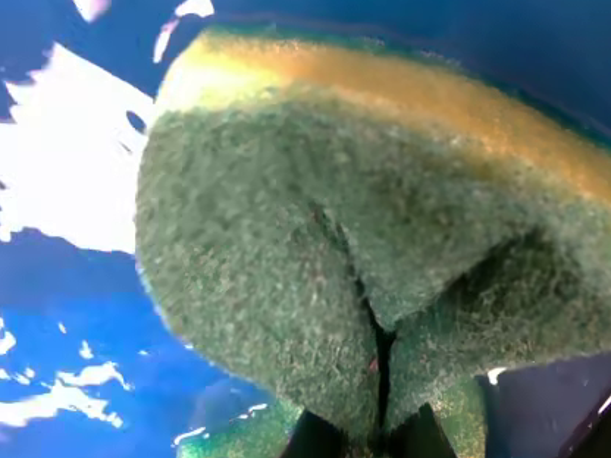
Range to the point at (525, 74)? (Unit: cm) A rough figure will do. Answer: Approx. 7 centimeters.
I'd like the distance from the camera to the point at (357, 382). (Unit: cm) A rough figure will do. Answer: Approx. 7 centimeters.
Depth of the point at (149, 358) from the viewer? (Unit: cm) A rough figure will do. Answer: Approx. 10 centimeters.
